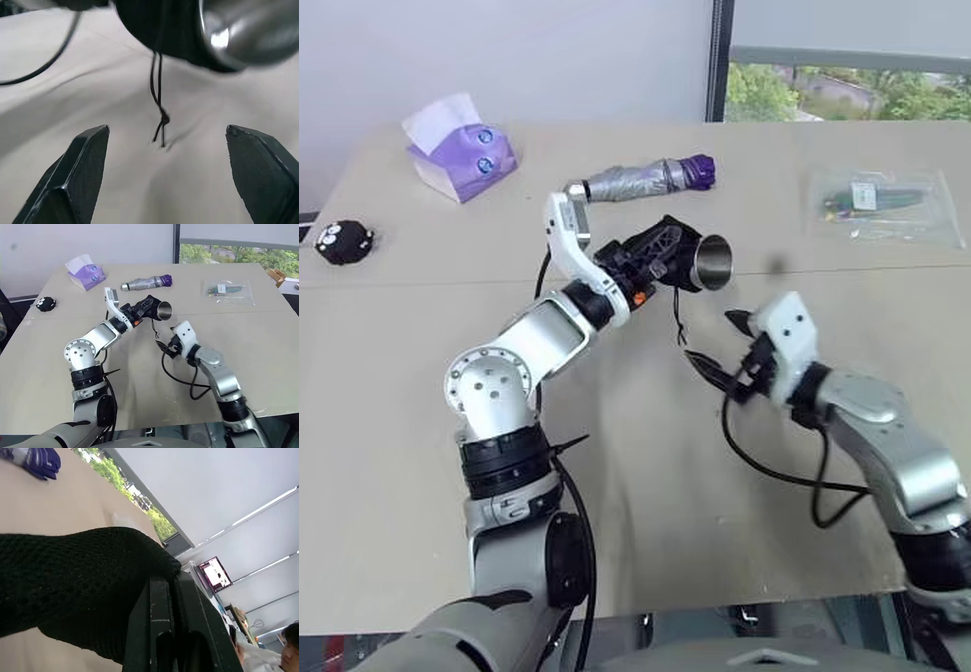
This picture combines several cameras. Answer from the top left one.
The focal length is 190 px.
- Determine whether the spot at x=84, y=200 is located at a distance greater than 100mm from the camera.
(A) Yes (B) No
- B
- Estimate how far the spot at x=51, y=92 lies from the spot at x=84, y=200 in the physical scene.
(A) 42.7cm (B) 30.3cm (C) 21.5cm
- C
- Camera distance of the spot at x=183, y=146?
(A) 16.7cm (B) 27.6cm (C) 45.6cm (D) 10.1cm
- A
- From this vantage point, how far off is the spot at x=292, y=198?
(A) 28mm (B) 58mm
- B
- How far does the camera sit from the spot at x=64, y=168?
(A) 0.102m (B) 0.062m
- B
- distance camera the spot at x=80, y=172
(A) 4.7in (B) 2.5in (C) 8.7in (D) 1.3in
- B
